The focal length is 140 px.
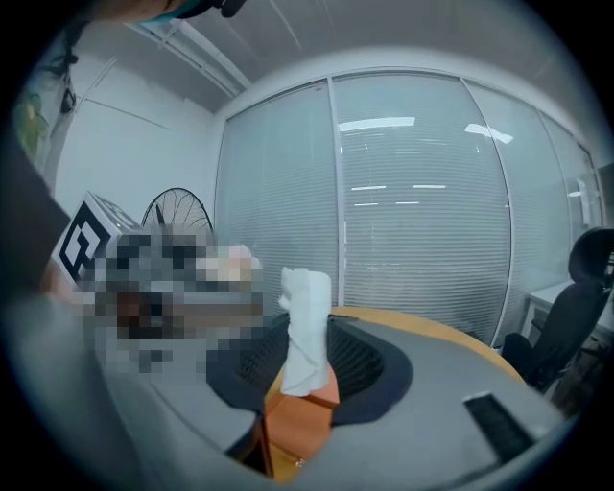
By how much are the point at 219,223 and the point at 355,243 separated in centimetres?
120.9

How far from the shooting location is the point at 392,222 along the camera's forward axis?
0.722m

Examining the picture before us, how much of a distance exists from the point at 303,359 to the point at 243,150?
1.532 m

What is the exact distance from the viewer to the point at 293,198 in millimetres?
939

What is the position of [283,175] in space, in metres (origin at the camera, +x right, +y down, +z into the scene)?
(-0.169, -0.492, 0.967)

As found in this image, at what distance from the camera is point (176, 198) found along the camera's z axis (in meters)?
0.732

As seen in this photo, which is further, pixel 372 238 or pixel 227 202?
pixel 227 202

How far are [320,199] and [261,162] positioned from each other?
0.621 m

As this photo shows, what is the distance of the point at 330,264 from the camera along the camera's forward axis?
2.774 ft

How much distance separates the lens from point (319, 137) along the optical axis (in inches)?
33.87

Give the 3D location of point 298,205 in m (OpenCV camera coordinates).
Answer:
(-0.054, -0.250, 0.922)

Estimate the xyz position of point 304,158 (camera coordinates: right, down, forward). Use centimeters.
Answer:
(-1.8, -58.2, 90.4)

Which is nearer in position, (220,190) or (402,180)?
(402,180)

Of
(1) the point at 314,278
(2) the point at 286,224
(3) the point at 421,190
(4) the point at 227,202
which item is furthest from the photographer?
(4) the point at 227,202

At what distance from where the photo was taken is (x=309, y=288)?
0.112m

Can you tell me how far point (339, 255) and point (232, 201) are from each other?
3.316 feet

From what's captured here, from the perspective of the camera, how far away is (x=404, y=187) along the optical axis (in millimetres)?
693

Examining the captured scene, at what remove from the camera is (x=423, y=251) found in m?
0.667

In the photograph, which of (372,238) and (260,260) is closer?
(372,238)

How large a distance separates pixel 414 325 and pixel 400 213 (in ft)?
1.879

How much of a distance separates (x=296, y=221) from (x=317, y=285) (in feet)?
2.749

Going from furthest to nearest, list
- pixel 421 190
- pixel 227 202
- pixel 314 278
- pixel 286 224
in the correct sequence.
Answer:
pixel 227 202, pixel 286 224, pixel 421 190, pixel 314 278

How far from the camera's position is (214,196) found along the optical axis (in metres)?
1.289
